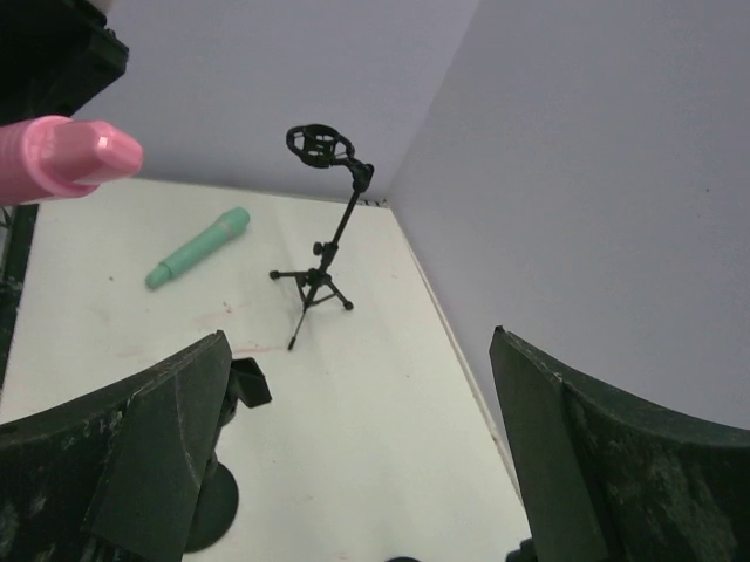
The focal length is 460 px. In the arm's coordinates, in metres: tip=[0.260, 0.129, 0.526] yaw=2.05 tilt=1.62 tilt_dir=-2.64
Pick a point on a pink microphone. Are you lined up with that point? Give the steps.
Pink microphone: at (55, 157)
Spot straight below the gripper: below the image
Offset right in the image ≈ -0.115 m
Offset up in the image ≈ 0.060 m
Image right, in the arm's axes = (cos(yaw), sin(yaw)) = (cos(2.05), sin(2.05)) = (-0.461, 0.887)
Image up, in the arm's axes = (-sin(yaw), cos(yaw)) = (-0.887, -0.461)
Move = offset right × image right + offset up × image up = -0.115 × (-0.461, 0.887) + 0.060 × (-0.887, -0.461) = (0.000, -0.130) m
New position = tip + move = (0.260, 0.129) + (0.000, -0.130) = (0.260, -0.001) m
Length of the move = √(0.000² + (-0.130)²) = 0.130 m
Lined up (within 0.02 m)? 0.130 ≥ 0.02, so no
